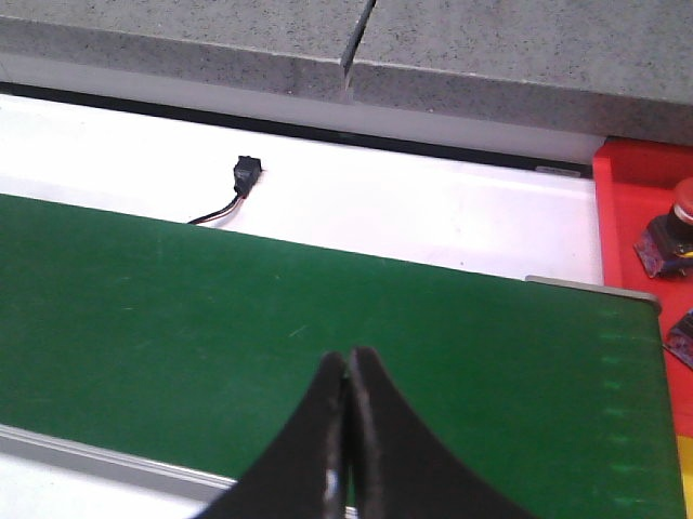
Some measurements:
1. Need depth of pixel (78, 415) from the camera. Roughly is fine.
I'd estimate 11 inches.
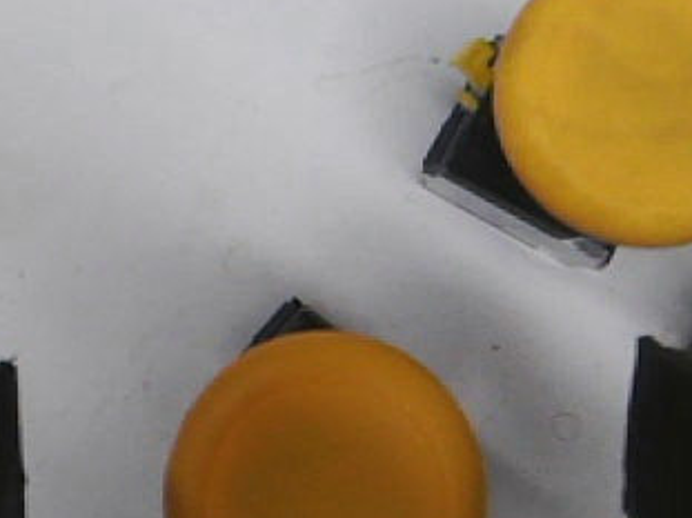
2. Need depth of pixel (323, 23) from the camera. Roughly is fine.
I'd estimate 8 inches.
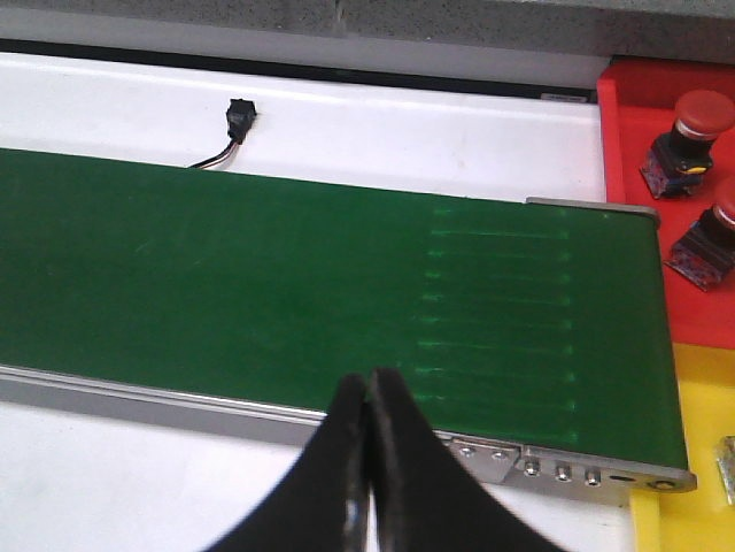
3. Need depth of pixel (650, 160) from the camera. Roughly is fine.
I'd estimate 17 inches.
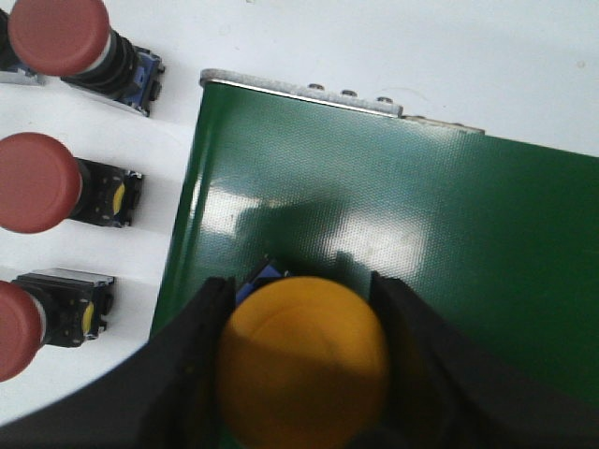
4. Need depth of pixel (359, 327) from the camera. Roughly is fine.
I'd estimate 4 inches.
